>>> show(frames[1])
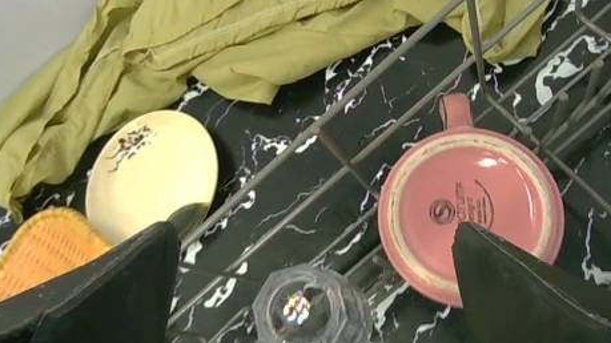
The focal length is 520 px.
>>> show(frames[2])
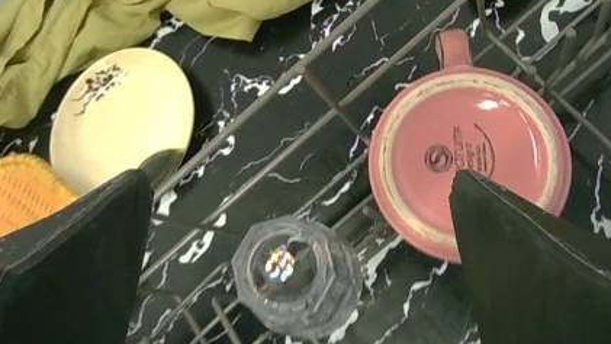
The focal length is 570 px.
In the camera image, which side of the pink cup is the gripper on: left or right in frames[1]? Left.
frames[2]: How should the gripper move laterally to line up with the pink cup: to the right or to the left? Right.
